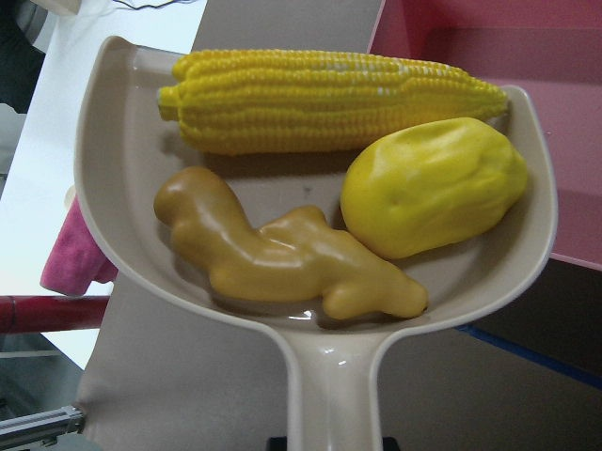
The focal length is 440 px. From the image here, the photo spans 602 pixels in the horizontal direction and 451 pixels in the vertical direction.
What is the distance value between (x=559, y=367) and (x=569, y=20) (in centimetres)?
32.9

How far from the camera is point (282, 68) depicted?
20.0 centimetres

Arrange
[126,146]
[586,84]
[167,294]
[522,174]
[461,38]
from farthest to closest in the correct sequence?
[461,38] → [586,84] → [126,146] → [522,174] → [167,294]

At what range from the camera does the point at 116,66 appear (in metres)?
0.226

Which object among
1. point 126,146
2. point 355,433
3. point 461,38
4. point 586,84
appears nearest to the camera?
point 355,433

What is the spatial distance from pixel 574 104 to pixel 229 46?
0.478 m

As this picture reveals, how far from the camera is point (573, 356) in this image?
0.392 m

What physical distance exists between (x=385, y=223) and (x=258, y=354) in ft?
1.380

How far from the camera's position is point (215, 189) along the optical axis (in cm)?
19.7

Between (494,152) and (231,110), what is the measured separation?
0.388 ft

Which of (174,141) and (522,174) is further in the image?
(174,141)

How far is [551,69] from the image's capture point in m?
0.428

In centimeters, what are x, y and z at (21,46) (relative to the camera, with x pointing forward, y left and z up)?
(125.9, 81.2, 52.7)

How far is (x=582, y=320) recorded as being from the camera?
1.285ft

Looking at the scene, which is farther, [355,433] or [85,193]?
[85,193]

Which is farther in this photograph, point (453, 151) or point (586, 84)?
point (586, 84)

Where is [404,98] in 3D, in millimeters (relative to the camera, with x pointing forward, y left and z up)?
(208, -49, 62)

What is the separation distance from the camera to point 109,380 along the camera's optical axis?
707mm

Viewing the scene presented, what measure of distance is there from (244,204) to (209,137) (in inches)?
1.75

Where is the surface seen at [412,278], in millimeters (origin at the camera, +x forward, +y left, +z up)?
(225, -57, -26)

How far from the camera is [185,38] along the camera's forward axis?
2.887 feet

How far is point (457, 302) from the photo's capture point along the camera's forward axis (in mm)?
201

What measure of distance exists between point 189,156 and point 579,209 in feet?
1.168
